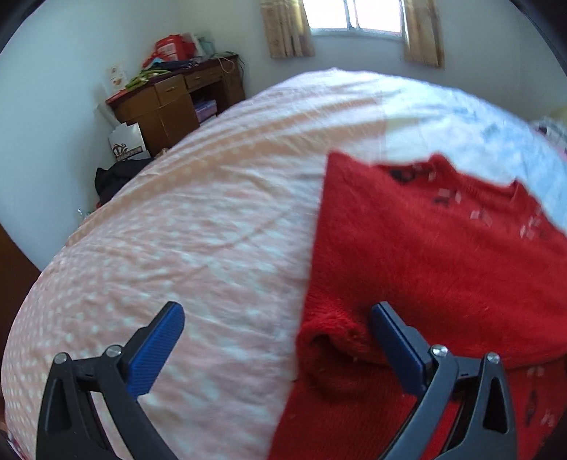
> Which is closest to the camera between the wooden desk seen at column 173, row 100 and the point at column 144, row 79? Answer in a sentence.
Depth-wise, of the wooden desk seen at column 173, row 100 and the point at column 144, row 79, the nearer is the point at column 144, row 79.
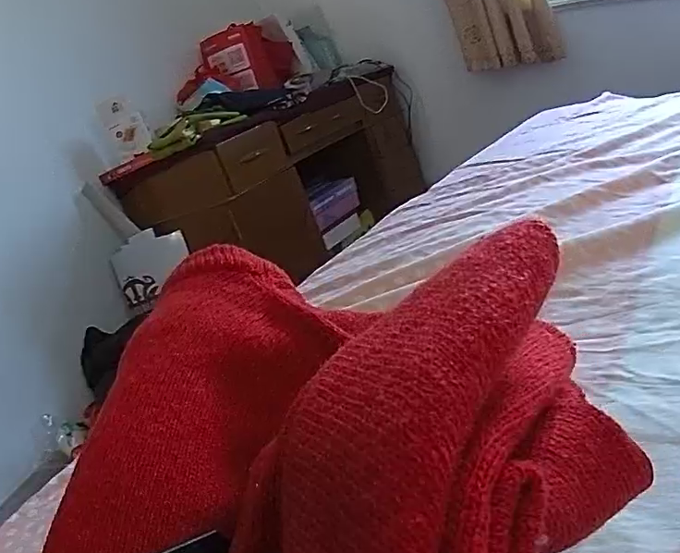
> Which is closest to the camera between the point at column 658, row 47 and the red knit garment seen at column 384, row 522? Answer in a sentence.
Depth-wise, of the point at column 658, row 47 and the red knit garment seen at column 384, row 522, the nearer is the red knit garment seen at column 384, row 522.
